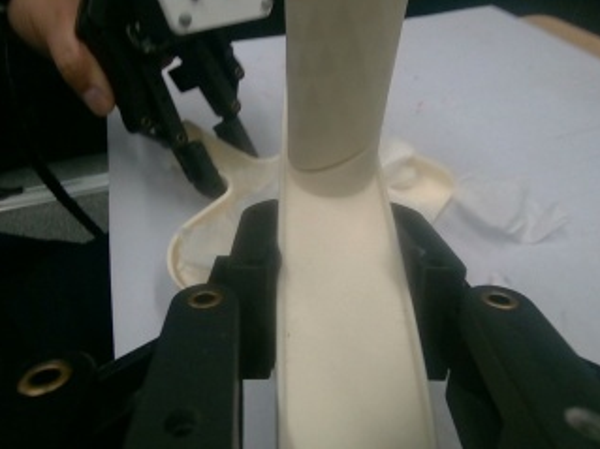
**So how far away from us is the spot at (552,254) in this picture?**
24.0 cm.

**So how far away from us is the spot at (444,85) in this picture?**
38.6 cm.

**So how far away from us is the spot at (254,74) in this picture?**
40.5 cm.

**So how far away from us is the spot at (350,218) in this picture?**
9.7 cm.

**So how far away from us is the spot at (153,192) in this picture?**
28.2 cm.

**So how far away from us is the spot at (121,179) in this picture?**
29.3 cm.

